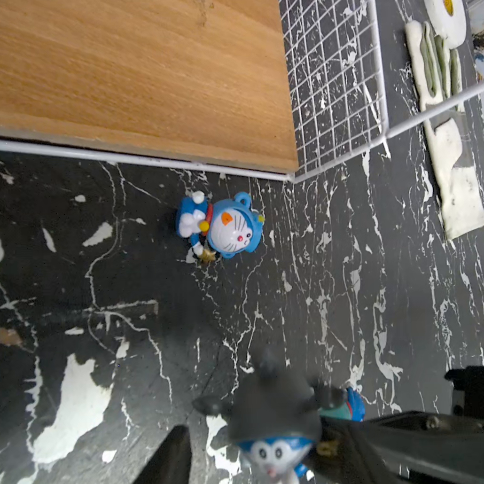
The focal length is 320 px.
(1) Compute the x-y correction (end-effector frame, no approach) needed to point the gripper at the teal-hooded blue-and-white toy.
A: left by 2.4 centimetres; up by 2.9 centimetres
B: right by 2.4 centimetres; down by 2.9 centimetres
C: left by 2.4 centimetres; down by 2.9 centimetres
D: right by 2.4 centimetres; up by 2.9 centimetres
Solution: A
(2) How far ahead, along the approach direction, is the teal-hooded blue-and-white toy from the gripper fingers?
A: 5.1 centimetres
B: 9.4 centimetres
C: 17.2 centimetres
Solution: B
